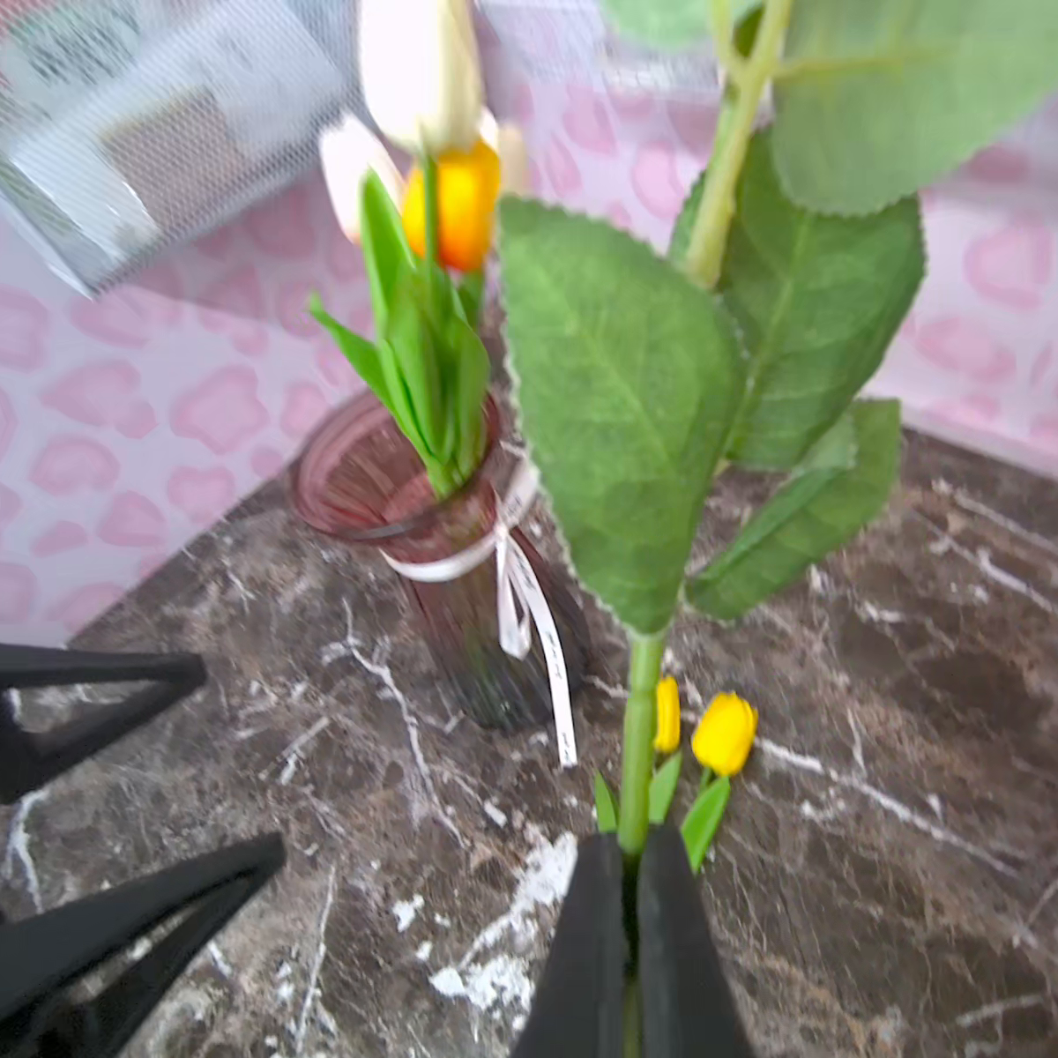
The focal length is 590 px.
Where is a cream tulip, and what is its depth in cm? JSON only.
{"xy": [418, 46], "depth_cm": 16.3}
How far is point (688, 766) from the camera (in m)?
0.383
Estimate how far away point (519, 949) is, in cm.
33.9
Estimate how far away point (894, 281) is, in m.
0.069
